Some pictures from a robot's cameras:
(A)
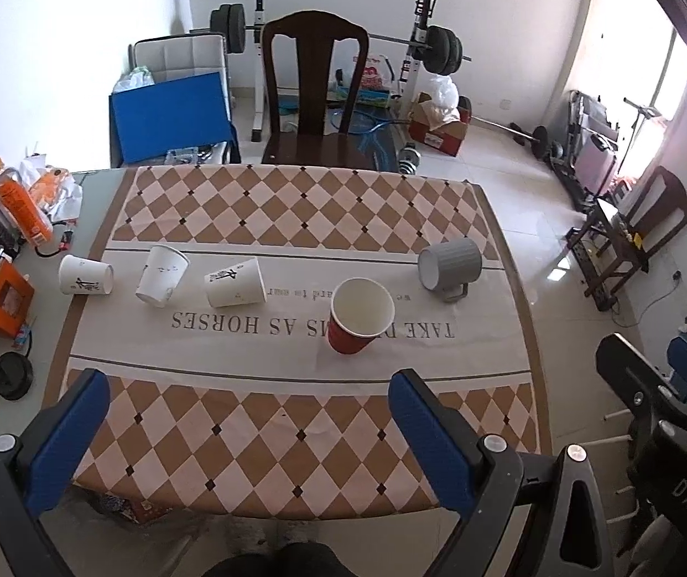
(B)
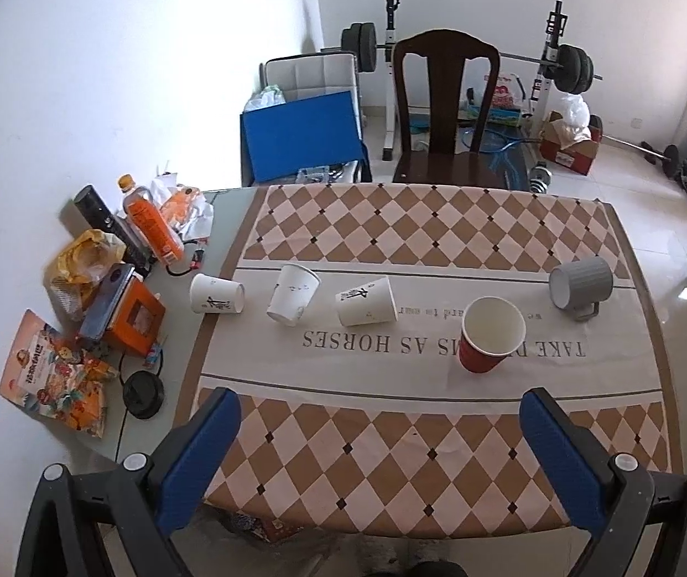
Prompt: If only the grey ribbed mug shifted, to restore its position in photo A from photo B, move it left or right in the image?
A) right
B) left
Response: B)

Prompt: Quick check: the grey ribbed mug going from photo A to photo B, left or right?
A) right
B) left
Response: A)

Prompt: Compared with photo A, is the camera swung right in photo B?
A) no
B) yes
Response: A)

